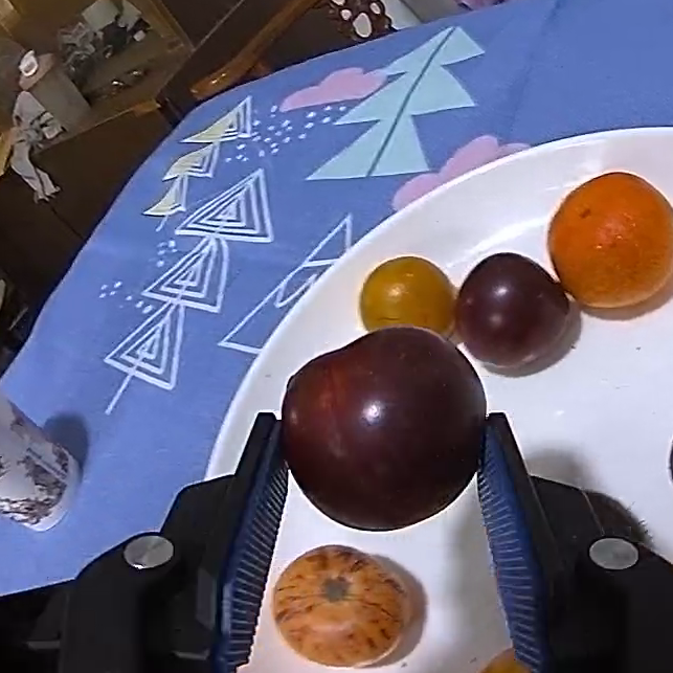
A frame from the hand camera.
**Question:** If this photo were flipped top-to-bottom, on which side would the small plum located at x=512, y=312 appear, left or right?
**Answer:** Right

**Question:** In a re-render with exponential distance fog, which would show weaker contrast, the small plum located at x=512, y=312 or the dark red plum located at x=383, y=427?
**Answer:** The small plum

**Question:** Drawing a vertical line through the small plum located at x=512, y=312, how many of the dark red plum located at x=383, y=427 and the small plum located at x=512, y=312 lie strictly to its left in the picture: one or none?
**Answer:** One

**Question:** If you moved straight from the lens to each object at the same pace, which trip, to the small plum located at x=512, y=312 or the dark red plum located at x=383, y=427, would be slower?
**Answer:** The small plum

